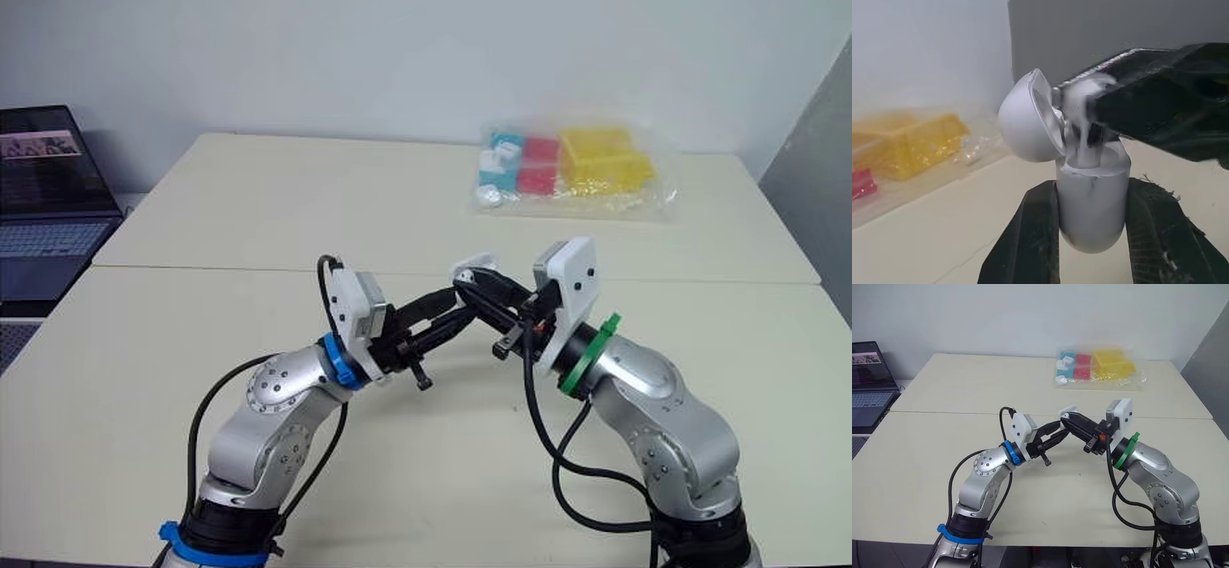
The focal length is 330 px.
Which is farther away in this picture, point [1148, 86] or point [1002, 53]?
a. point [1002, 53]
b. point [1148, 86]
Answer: a
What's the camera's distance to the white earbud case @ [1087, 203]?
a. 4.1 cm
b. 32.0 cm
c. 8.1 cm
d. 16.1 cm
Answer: c
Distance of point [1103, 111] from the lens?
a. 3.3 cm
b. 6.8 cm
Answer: b
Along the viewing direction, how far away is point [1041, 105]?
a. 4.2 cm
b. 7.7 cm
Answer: b
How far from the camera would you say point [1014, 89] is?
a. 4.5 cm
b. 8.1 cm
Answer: b
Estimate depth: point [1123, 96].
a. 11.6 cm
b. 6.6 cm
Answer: b
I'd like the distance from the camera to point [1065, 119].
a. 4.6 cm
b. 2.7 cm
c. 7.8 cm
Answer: c
